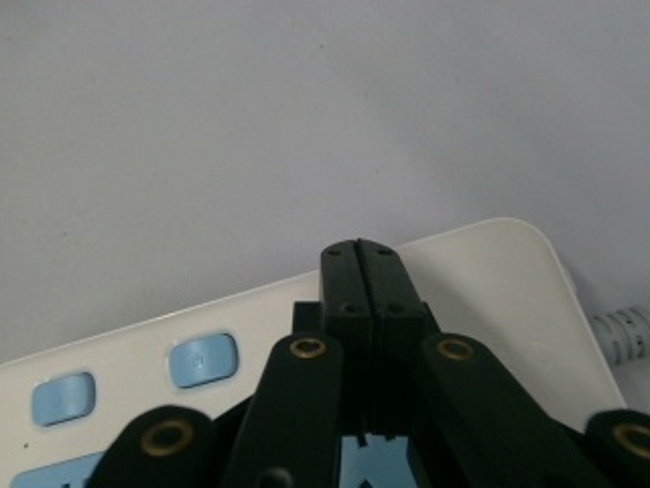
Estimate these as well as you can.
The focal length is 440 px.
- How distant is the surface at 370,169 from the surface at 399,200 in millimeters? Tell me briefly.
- Roughly 15 mm in a straight line.
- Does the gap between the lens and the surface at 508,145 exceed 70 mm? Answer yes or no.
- yes
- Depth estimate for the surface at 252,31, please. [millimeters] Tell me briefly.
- Estimated at 184 mm.
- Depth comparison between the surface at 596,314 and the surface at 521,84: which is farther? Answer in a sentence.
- The surface at 521,84 is farther.
